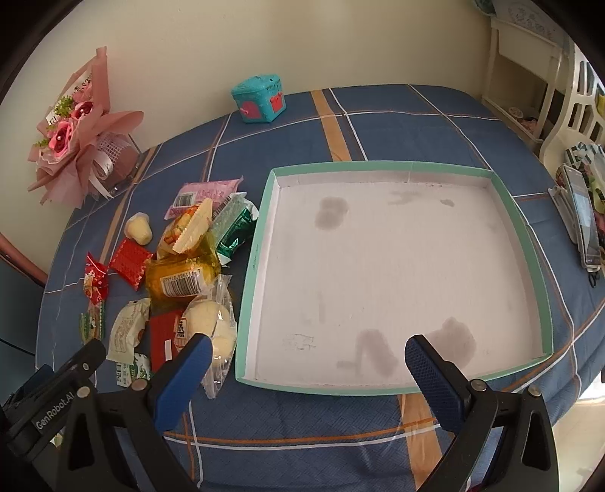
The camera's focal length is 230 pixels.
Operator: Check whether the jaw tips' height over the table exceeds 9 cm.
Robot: nope
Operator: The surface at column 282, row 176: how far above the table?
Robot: approximately 1.6 cm
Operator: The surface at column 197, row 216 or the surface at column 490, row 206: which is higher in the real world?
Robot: the surface at column 197, row 216
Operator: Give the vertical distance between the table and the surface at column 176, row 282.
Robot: approximately 3.6 cm
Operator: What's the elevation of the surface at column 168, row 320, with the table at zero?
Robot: approximately 2.0 cm
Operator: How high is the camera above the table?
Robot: approximately 19.6 cm
